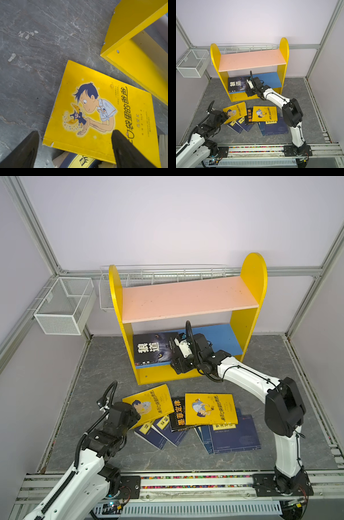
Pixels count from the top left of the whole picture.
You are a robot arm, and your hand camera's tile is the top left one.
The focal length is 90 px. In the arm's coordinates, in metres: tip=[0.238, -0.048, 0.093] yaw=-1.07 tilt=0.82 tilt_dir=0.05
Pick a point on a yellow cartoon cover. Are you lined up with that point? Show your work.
Yellow cartoon cover: pixel (104, 116)
Where the gripper would land if lowered vertically: (55, 126)
Offset right in the image ≈ 0.091 m
Offset up in the image ≈ 0.012 m
Image right, in the arm's axes = (cos(yaw), sin(yaw)) = (cos(-1.07), sin(-1.07)) = (0.480, -0.877)
Image up, in the arm's axes = (-sin(yaw), cos(yaw)) = (0.877, 0.480)
Move = offset right * image right + offset up * image up = 0.091 * (0.480, -0.877) + 0.012 * (0.877, 0.480) = (0.054, -0.074) m
Goal = tip + move = (0.238, -0.048) + (0.054, -0.074) = (0.292, -0.122) m
Length of the move = sqrt(0.054^2 + (-0.074)^2) = 0.092 m
Lined up (within 0.02 m)? 0.092 >= 0.02, so no
